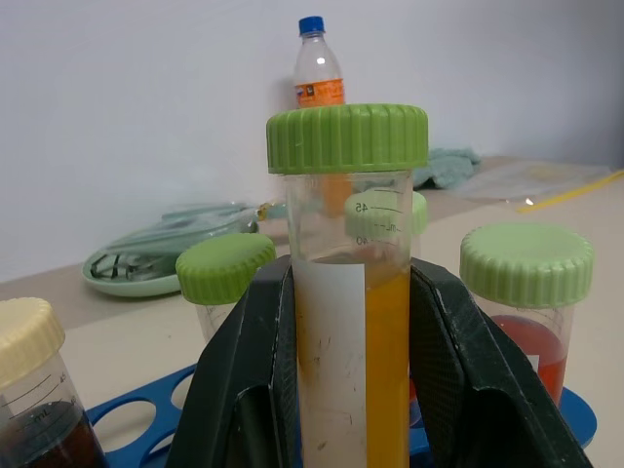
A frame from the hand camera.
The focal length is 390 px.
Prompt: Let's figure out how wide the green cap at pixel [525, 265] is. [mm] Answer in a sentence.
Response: The green cap at pixel [525, 265] measures 35 mm across.

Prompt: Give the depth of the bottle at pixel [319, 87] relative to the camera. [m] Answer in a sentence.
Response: The estimated depth of the bottle at pixel [319, 87] from the camera is 0.485 m.

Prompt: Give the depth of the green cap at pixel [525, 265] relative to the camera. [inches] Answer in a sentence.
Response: The range from the camera to the green cap at pixel [525, 265] is 3.9 in.

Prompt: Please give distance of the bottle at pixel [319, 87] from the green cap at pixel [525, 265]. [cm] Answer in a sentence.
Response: The estimated distance from the green cap at pixel [525, 265] to the bottle at pixel [319, 87] is 43.4 cm.

